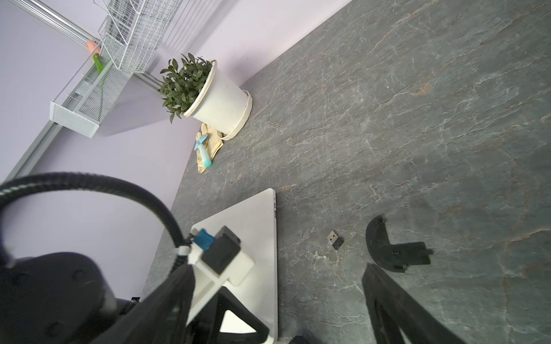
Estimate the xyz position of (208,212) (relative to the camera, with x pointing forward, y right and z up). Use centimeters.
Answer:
(50.8, -18.0, -11.2)

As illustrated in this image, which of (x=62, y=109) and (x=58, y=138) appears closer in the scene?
(x=62, y=109)

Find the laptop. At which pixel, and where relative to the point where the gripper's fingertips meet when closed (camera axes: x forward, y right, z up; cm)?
(256, 226), offset (24.9, -3.7, -4.8)

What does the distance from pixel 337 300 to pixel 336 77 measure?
1.119 feet

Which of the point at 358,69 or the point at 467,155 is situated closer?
the point at 467,155

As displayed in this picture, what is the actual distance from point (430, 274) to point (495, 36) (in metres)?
0.258

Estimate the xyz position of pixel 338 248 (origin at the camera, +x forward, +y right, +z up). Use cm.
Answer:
(24.5, 7.9, -9.6)

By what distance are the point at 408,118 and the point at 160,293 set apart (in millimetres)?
297

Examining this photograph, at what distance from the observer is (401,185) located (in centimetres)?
22.6

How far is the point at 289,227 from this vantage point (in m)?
0.310

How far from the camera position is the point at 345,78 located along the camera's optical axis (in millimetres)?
354

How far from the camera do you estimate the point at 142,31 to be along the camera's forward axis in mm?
445

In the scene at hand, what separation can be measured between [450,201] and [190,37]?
2.423 feet

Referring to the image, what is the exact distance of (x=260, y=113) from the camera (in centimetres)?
51.9

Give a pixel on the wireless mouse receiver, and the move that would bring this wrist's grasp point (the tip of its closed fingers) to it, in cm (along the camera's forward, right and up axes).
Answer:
(336, 238), offset (15.3, 7.6, -3.5)

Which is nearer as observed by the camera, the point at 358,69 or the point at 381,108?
the point at 381,108

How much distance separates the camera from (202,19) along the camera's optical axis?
55.6 cm

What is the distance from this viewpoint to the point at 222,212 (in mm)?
440

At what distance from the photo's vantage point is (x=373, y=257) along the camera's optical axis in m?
0.213
